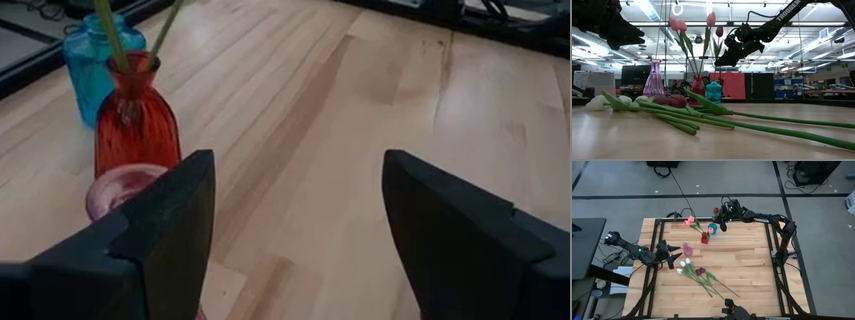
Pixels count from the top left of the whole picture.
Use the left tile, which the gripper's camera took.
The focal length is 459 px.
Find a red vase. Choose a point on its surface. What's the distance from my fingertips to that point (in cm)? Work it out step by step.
Where the fingertips would meet: at (303, 174), depth ≈ 11.0 cm
Red vase: at (136, 124), depth ≈ 32.0 cm
Forward = object depth - fingertip depth = 32.0 - 11.0 = 21.0 cm
Right of the fingertips ≈ -9.8 cm
Down from the fingertips ≈ 0.2 cm
Straight-line distance = sqrt(forward^2 + right^2 + down^2) = sqrt(21.0^2 + (-9.8)^2 + 0.2^2) = 23.2 cm
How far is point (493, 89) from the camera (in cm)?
56.0
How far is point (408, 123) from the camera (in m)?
0.478
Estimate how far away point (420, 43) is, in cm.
65.4
